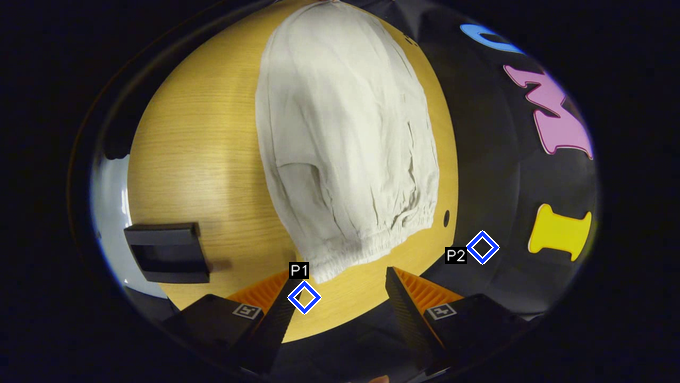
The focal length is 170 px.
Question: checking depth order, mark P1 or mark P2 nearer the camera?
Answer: Mark P1

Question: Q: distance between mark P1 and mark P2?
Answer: ~59.5 cm

